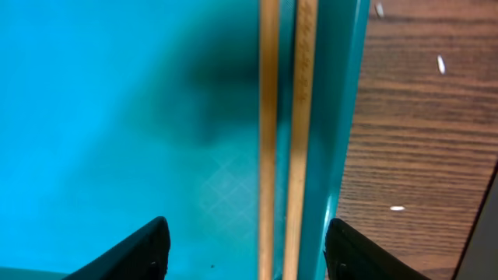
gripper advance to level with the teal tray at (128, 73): 1.9 inches
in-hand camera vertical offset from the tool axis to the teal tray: up 2.0 inches
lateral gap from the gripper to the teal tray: left 2.2 inches
